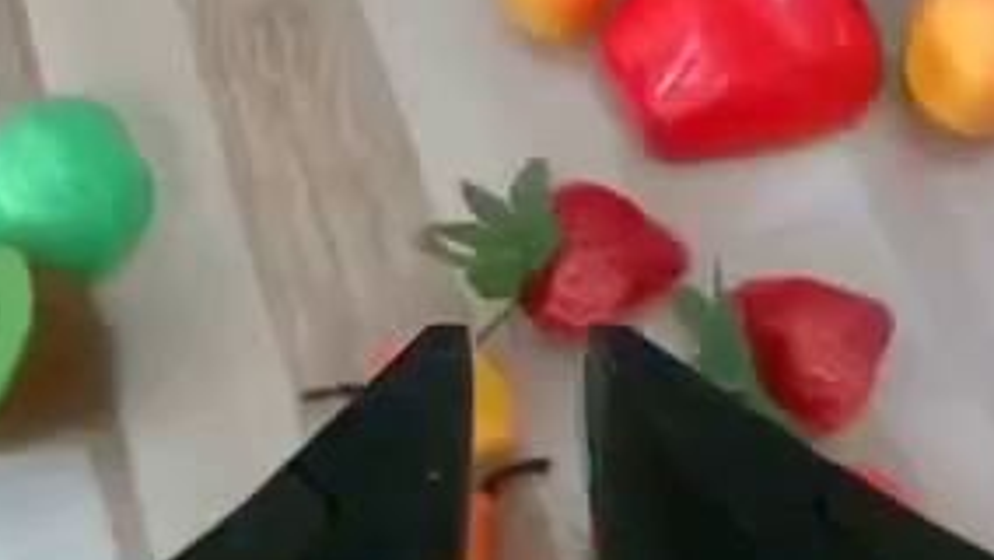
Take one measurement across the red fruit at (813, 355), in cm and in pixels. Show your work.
Physical size ≈ 2.4 cm
Edges: (745, 335), (876, 375)
Apparent size = √((876 - 745)² + (375 - 335)²) = 137 px
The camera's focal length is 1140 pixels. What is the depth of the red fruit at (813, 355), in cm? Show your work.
Distance from the camera = focal length · physical size / apparent size = 1140 · 2.4 / 137 = 20.0 cm
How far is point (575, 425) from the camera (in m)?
0.24
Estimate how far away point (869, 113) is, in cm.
23.9
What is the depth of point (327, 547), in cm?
6.3
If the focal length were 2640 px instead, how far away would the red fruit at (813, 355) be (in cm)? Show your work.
Distance from the camera = focal length · physical size / apparent size = 2640 · 2.4 / 137 = 46.2 cm
